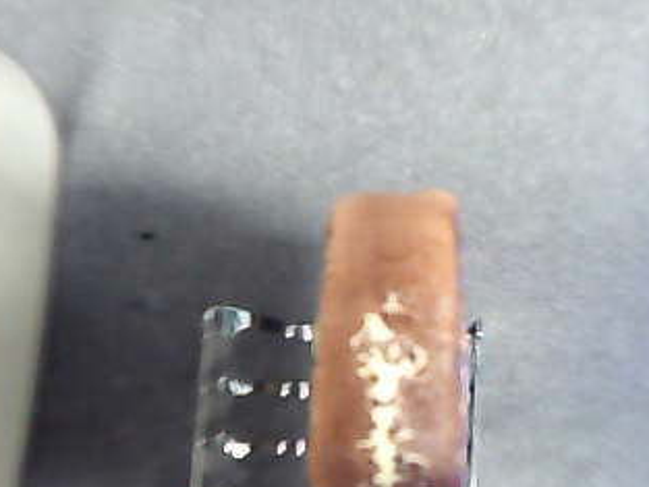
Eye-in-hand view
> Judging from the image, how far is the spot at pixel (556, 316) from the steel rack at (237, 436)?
11.4 centimeters.
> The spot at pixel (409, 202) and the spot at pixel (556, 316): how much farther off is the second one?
18.8 centimeters.
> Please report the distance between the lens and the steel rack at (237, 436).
31.6 centimeters.
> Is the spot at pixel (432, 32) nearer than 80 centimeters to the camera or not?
Yes.
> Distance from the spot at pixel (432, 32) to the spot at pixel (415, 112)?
2.8 centimeters.
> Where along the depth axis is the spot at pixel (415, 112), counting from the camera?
31.9 centimeters.
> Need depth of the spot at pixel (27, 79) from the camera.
32.0 centimeters.
